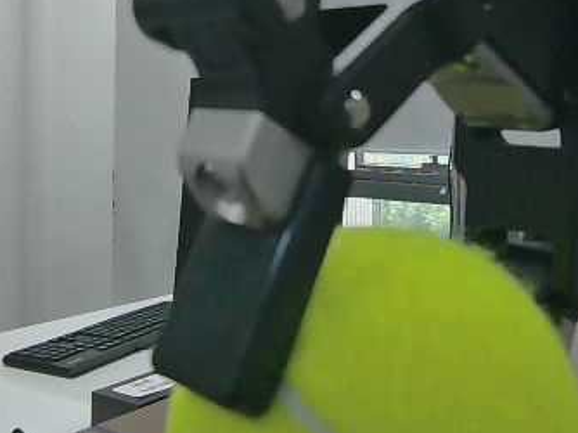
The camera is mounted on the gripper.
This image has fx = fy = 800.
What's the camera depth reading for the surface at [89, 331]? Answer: 146.0cm
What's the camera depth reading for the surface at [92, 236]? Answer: 248.4cm
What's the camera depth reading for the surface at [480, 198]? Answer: 19.5cm
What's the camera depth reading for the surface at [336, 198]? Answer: 12.8cm
